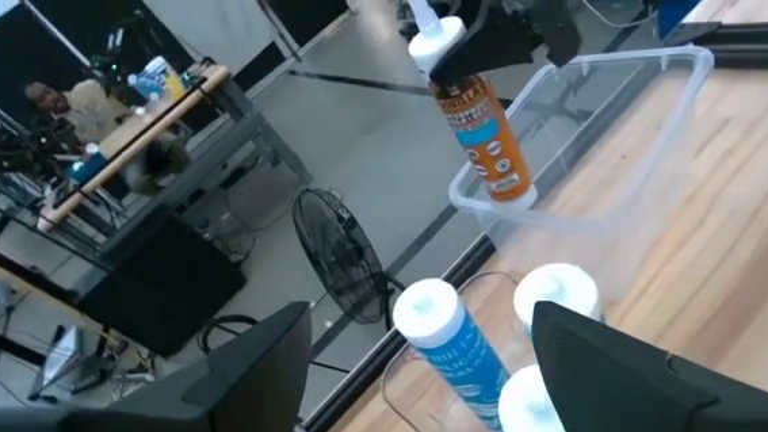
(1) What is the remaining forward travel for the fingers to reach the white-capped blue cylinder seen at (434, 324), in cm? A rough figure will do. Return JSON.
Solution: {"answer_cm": 16}
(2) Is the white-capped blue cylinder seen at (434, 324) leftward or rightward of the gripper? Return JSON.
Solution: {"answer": "right"}
